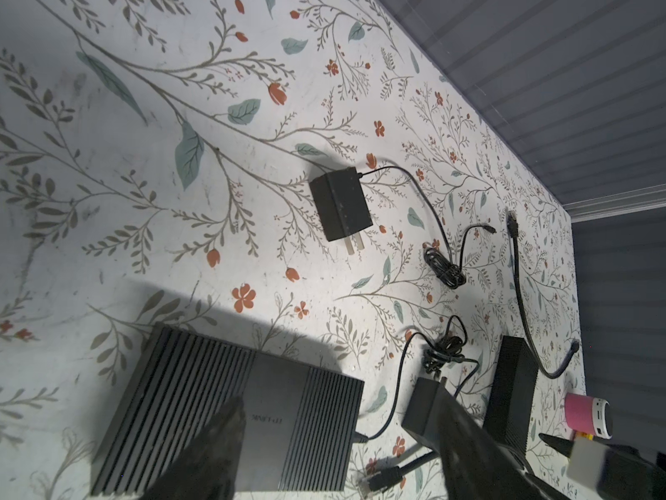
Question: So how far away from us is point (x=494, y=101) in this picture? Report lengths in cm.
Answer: The depth of point (x=494, y=101) is 47.5 cm.

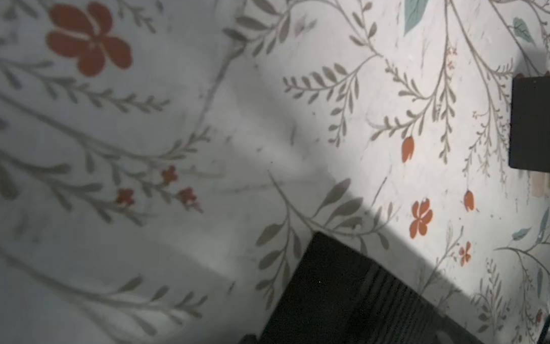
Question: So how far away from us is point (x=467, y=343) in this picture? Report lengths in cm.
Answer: The depth of point (x=467, y=343) is 12.5 cm.

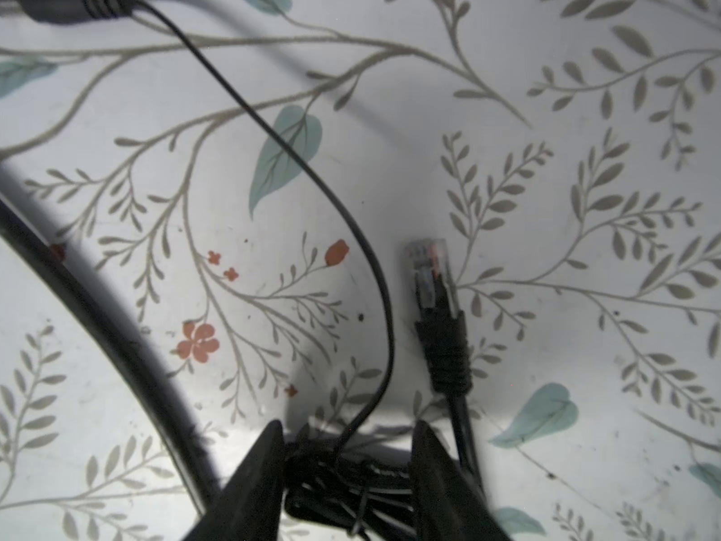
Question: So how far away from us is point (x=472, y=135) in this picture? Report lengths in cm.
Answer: The depth of point (x=472, y=135) is 9.2 cm.

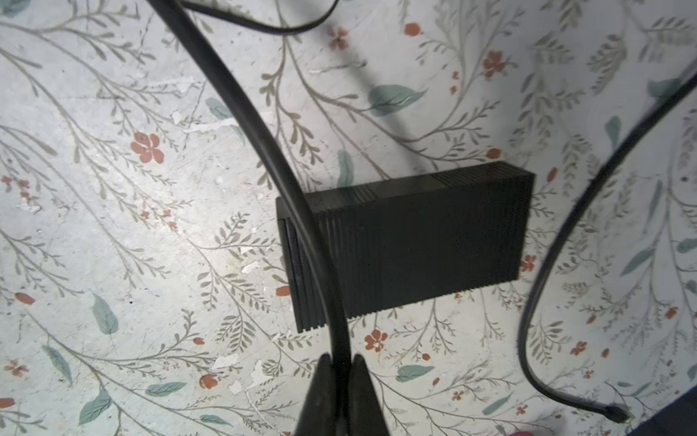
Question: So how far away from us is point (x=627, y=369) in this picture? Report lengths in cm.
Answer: The depth of point (x=627, y=369) is 30.6 cm.

